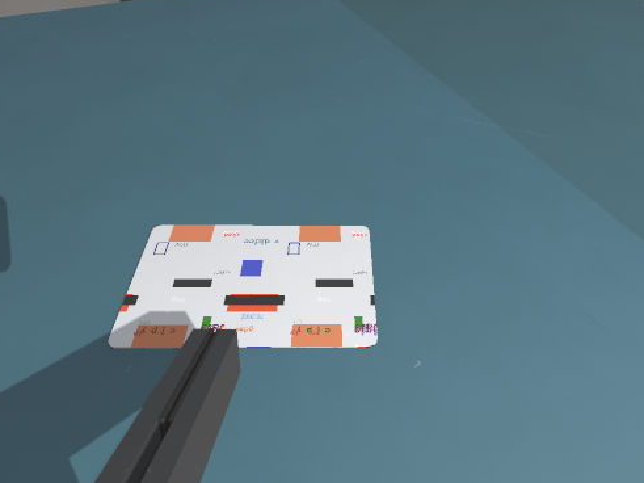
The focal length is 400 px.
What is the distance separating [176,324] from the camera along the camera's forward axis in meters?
0.134

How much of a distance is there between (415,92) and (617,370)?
0.580 ft

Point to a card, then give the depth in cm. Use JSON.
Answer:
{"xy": [252, 288], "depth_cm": 14.3}

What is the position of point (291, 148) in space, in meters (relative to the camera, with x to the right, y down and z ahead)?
(-0.014, -0.045, 0.201)

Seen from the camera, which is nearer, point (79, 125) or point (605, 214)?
point (605, 214)

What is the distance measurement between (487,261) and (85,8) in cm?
35.3

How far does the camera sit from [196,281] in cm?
14.6

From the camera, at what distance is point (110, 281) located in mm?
148

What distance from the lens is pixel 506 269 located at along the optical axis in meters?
0.147

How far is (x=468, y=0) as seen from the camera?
338 mm

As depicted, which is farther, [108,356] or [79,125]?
[79,125]

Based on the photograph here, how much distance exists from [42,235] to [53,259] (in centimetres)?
1.5

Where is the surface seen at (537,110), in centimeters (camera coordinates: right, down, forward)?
(11.9, -7.2, 22.2)

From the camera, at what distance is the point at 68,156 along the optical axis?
199mm

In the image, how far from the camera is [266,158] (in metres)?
0.196

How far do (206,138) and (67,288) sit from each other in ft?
0.318

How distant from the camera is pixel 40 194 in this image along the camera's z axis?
0.181 metres

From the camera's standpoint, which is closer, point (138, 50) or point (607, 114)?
point (607, 114)
